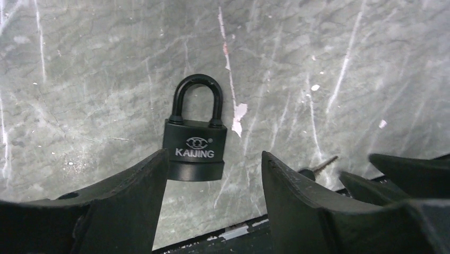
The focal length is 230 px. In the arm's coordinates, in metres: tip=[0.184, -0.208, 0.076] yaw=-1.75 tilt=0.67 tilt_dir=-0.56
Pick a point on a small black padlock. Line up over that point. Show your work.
Small black padlock: at (194, 137)
Where the gripper would land: (203, 137)
Gap right in the image ≈ -0.007 m
Gap up in the image ≈ 0.000 m
Image right, in the arm's axes = (cos(yaw), sin(yaw)) = (cos(-1.75), sin(-1.75)) = (-0.178, -0.984)
Image up, in the arm's axes = (-sin(yaw), cos(yaw)) = (0.984, -0.178)
Move = gap right · image right + gap up · image up = -0.007 · (-0.178, -0.984) + 0.000 · (0.984, -0.178) = (0.001, 0.007) m
Target = tip + move = (0.184, -0.208) + (0.001, 0.007) = (0.185, -0.201) m
Length of the move = √(0.001² + 0.007²) = 0.007 m
Lined up to begin with (within 0.02 m)? 0.007 < 0.02, so yes
